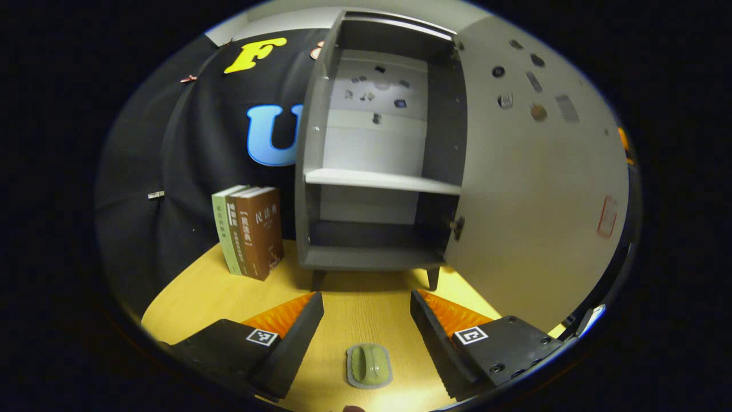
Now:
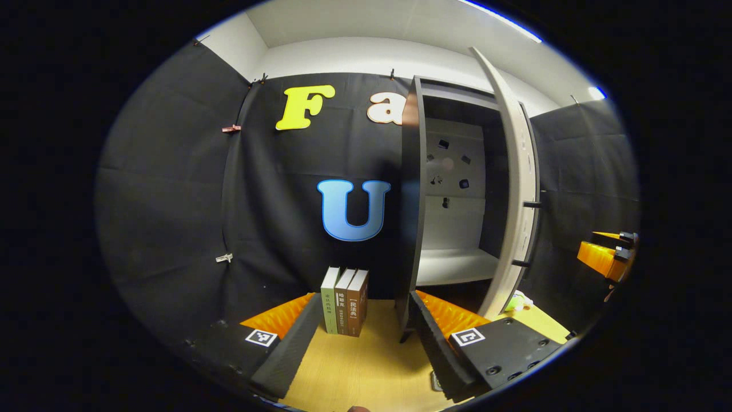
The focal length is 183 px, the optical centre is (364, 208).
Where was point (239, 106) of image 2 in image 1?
[201, 63]
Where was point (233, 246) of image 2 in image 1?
[166, 183]
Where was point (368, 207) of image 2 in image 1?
[294, 130]
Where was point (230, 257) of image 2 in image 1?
[161, 194]
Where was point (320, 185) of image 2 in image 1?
[250, 111]
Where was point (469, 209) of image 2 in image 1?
[406, 128]
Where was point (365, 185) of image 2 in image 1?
[294, 109]
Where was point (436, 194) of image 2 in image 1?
[365, 110]
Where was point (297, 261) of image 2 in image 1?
hidden
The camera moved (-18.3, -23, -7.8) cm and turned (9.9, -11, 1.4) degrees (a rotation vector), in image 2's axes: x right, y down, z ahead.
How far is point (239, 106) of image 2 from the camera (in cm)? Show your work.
In image 1: (201, 63)
Lens distortion: too large to triangulate
Depth by eye ≈ 66.9 cm
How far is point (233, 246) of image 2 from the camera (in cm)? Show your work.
In image 1: (166, 183)
Lens distortion: too large to triangulate
Depth by eye ≈ 71.5 cm
